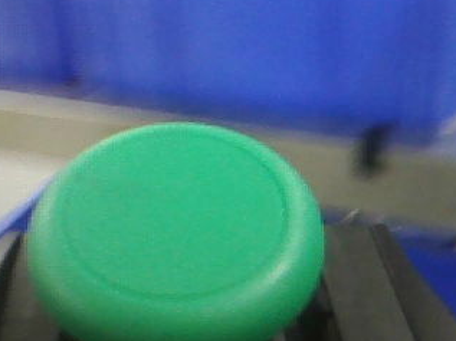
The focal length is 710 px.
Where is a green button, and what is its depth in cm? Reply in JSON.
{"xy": [177, 236], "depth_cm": 8.5}
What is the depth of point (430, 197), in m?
0.50
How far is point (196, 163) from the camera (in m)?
0.10
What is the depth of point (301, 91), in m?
0.56
